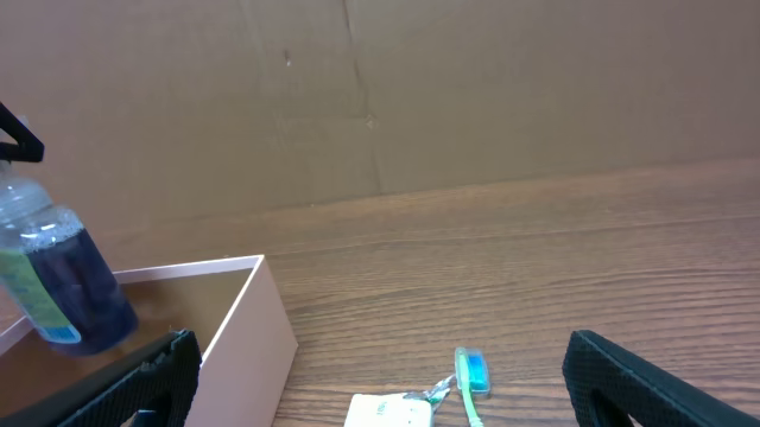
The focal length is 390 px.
The axial distance from the jaws to the bottle is 5.7 inches.
The lateral offset of the bottle from the gripper fingertips is 8.6 inches to the left.
